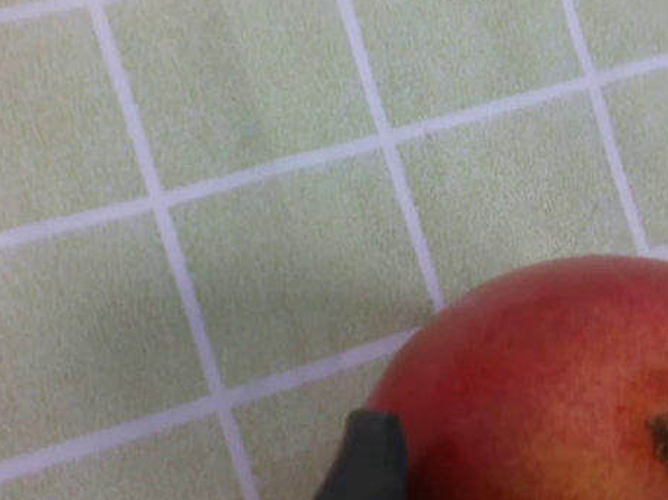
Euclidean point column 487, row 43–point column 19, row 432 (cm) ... 13
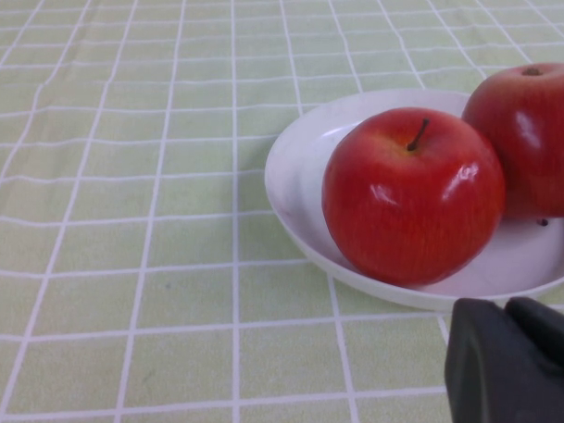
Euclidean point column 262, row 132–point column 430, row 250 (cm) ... 18
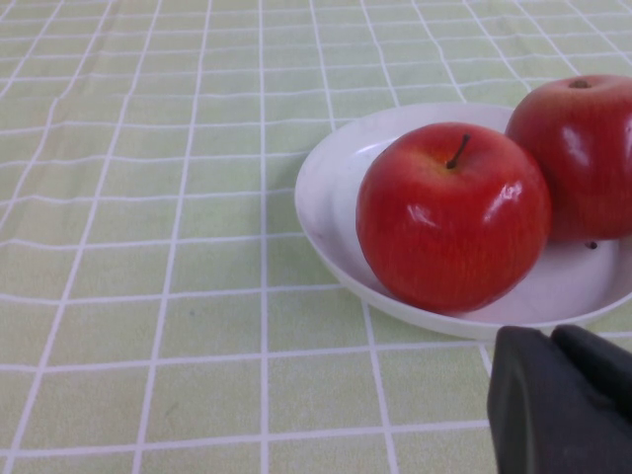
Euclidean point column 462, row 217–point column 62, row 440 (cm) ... 18
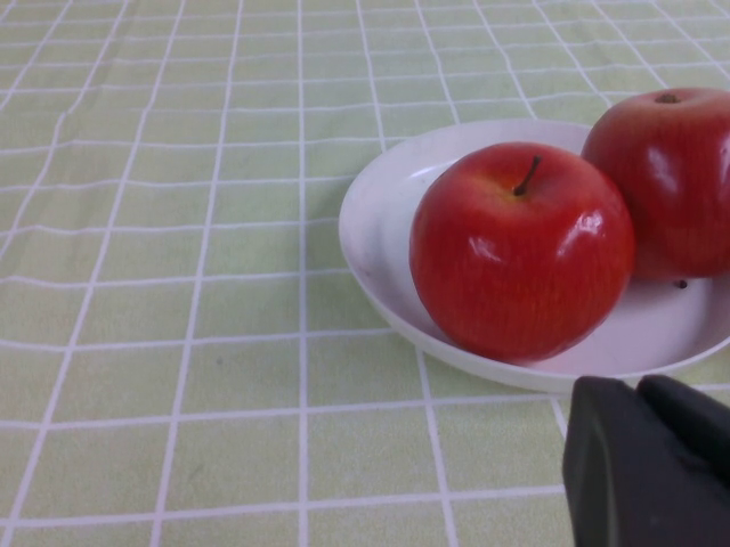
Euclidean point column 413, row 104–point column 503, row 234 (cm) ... 24
